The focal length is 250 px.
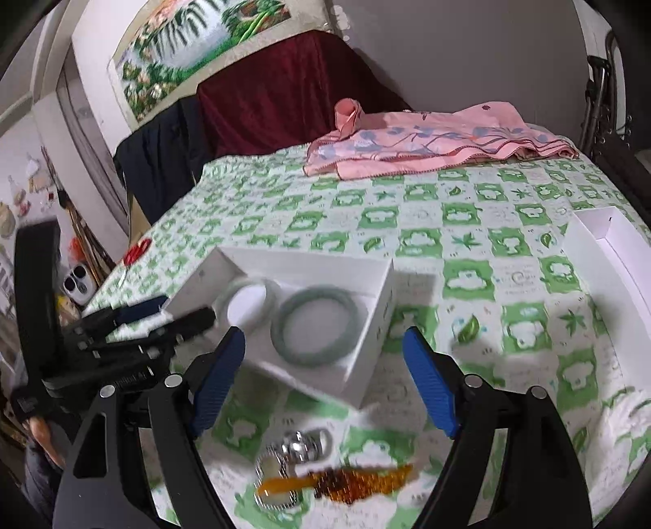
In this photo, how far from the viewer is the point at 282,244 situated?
293 mm

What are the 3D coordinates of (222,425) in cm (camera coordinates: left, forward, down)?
(7.5, 14.9, 11.9)

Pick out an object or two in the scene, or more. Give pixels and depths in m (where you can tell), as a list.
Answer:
- white open box (370, 325): 0.137 m
- amber bead string (349, 484)
- white box lid (610, 260)

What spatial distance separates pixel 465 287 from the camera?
177 mm

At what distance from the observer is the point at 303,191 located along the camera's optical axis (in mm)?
374

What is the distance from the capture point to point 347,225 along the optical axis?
0.283 m

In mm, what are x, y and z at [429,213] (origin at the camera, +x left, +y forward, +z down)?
(-118, 256, -59)

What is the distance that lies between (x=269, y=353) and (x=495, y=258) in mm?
211

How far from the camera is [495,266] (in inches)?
7.06

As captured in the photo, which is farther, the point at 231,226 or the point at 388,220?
the point at 231,226

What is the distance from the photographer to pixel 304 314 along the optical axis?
205mm

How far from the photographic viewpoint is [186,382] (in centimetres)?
6.9

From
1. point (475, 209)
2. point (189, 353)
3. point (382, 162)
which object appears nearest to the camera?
point (189, 353)

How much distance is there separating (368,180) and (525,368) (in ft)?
0.999

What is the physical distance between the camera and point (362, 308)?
19.2cm

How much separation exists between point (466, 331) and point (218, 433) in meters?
0.195

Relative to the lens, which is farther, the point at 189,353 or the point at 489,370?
the point at 189,353

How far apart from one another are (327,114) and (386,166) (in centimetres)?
25.9
